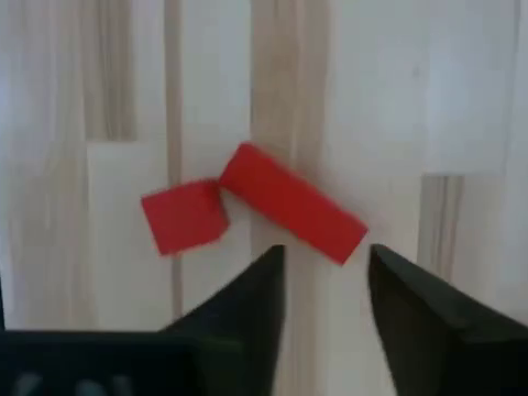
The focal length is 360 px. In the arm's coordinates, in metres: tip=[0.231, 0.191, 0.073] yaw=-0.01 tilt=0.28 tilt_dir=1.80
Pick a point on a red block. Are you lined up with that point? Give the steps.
Red block: at (281, 196)
Going straight down, the gripper lands at: (324, 226)
Offset right in the image ~ -0.021 m
Offset up in the image ~ 0.015 m
Image right, in the arm's axes = (cos(yaw), sin(yaw)) = (cos(-0.01), sin(-0.01)) = (1.000, -0.010)
Image up, in the arm's axes = (-sin(yaw), cos(yaw)) = (0.010, 1.000)
Move = offset right * image right + offset up * image up = -0.021 * (1.000, -0.010) + 0.015 * (0.010, 1.000) = (-0.021, 0.015) m
Target = tip + move = (0.231, 0.191) + (-0.021, 0.015) = (0.210, 0.206) m
Length of the move = sqrt((-0.021)**2 + 0.015**2) = 0.026 m
Lined up (within 0.02 m)? 0.026 >= 0.02, so no
